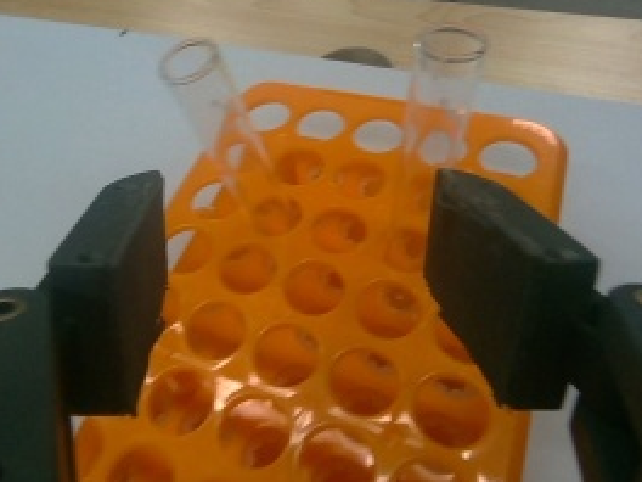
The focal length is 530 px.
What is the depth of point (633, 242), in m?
0.207
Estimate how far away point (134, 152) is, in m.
0.283
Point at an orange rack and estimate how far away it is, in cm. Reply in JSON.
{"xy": [314, 405], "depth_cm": 13.9}
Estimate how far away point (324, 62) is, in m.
0.304
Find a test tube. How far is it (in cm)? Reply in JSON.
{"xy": [193, 69], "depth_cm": 12.9}
